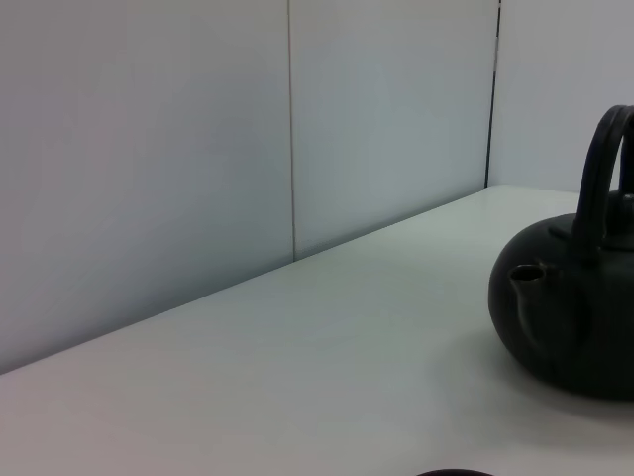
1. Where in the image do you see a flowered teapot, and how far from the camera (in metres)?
No flowered teapot in view.
2. please estimate depth for the surface at [250, 350]
~0.410 meters.
3. Is a teapot visible? Reply YES or NO.
YES.
